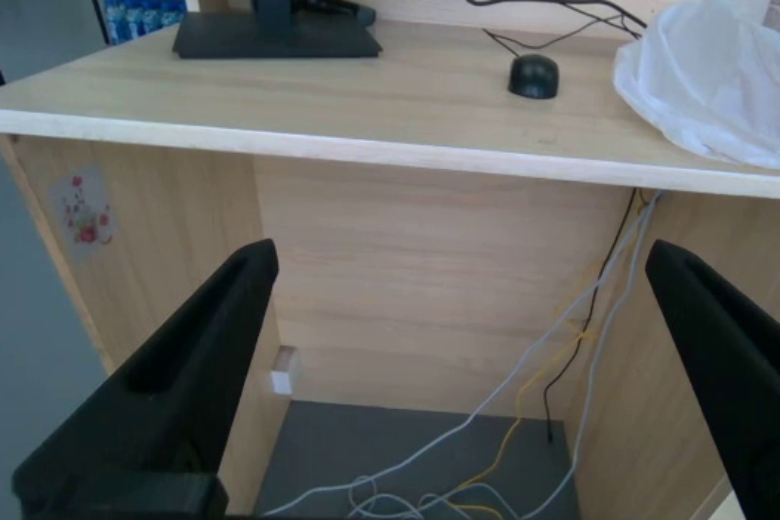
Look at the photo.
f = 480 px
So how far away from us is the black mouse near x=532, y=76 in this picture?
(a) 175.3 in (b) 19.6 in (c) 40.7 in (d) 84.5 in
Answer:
b
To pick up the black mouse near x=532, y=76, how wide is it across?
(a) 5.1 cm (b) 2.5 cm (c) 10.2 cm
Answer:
a
